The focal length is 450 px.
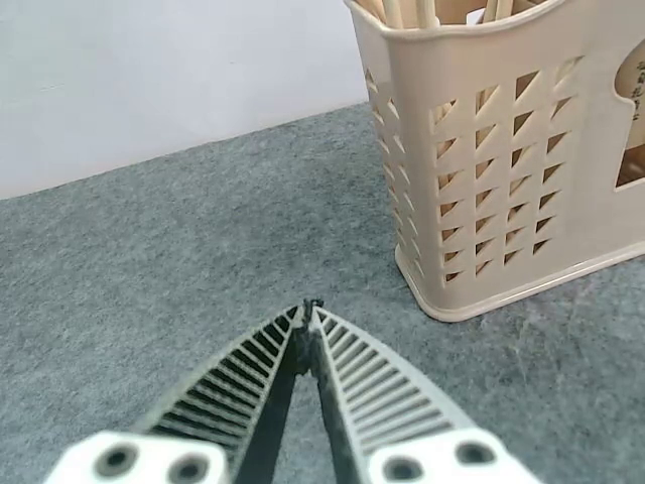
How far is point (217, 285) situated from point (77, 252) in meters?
0.153

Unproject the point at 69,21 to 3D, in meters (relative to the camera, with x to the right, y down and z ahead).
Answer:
(-0.216, -0.188, 0.390)

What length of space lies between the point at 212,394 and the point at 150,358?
0.695 ft

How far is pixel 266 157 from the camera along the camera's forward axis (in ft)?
1.389

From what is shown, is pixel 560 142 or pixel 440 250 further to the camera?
pixel 440 250

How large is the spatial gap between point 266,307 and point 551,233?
0.169 metres

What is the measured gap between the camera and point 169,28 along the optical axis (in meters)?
0.401

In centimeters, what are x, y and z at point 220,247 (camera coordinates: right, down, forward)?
(-7.7, 0.5, 34.5)

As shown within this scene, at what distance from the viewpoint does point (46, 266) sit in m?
0.381

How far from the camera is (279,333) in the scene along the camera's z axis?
11.9 cm

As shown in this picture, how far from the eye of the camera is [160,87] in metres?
0.434

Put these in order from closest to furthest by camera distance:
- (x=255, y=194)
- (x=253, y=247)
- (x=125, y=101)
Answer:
1. (x=253, y=247)
2. (x=255, y=194)
3. (x=125, y=101)

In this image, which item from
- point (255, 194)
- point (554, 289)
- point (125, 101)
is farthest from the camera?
point (125, 101)

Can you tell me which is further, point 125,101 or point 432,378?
point 125,101

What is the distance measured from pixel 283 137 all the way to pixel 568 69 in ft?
1.015

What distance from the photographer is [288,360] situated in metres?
0.115

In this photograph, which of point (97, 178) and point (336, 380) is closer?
point (336, 380)

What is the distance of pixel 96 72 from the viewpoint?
0.420 meters

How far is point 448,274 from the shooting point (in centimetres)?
23.2

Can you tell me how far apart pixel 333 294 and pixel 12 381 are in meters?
0.217

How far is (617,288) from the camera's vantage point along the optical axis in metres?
0.240

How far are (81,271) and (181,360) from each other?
148 mm

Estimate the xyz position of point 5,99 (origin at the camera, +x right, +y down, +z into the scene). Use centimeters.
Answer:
(-29.8, -13.4, 42.8)
